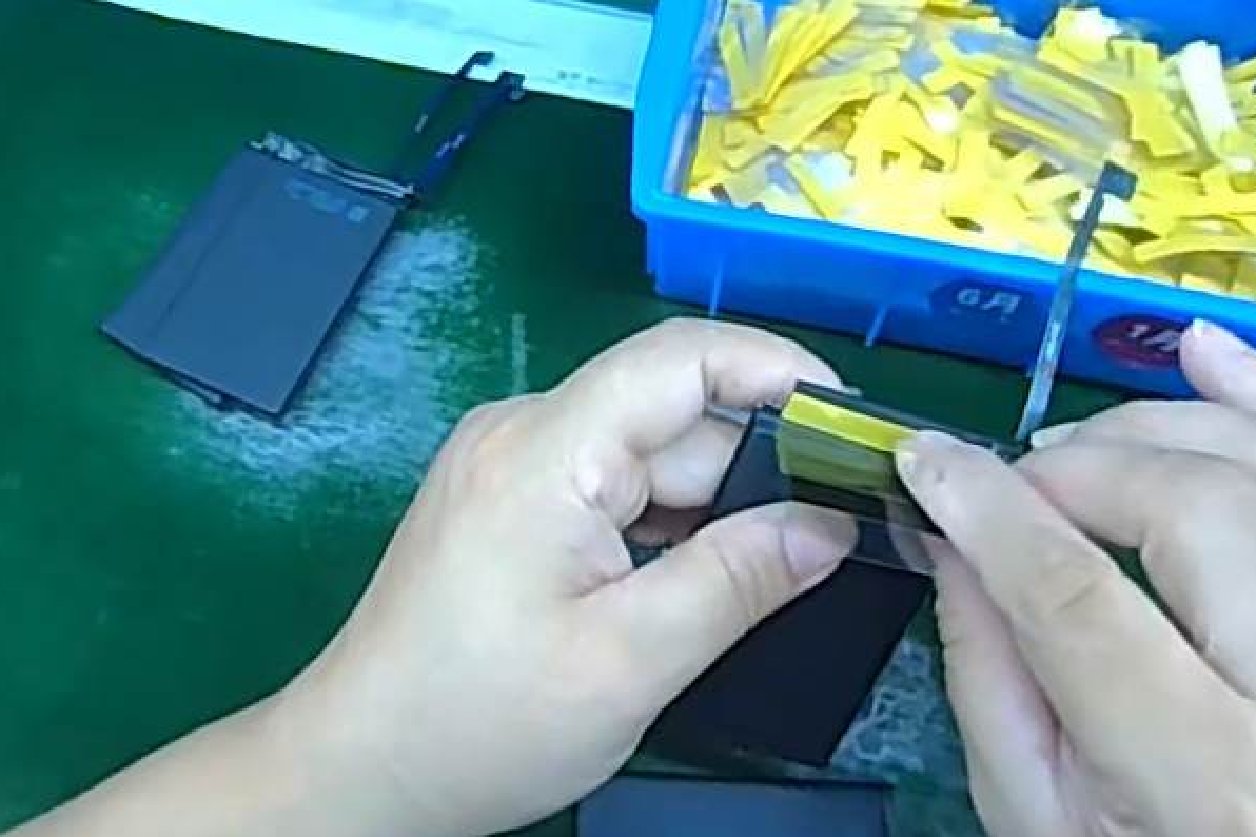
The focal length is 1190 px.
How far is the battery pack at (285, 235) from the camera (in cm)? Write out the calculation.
Edge pixels: (485, 53), (223, 406)
Real size ≈ 14.1 cm
Apparent size = √((485 − 223)² + (406 − 53)²) = 440 px
Distance from the camera = focal length × real size ÷ apparent size = 1190 × 14.1 ÷ 440 = 38.1 cm
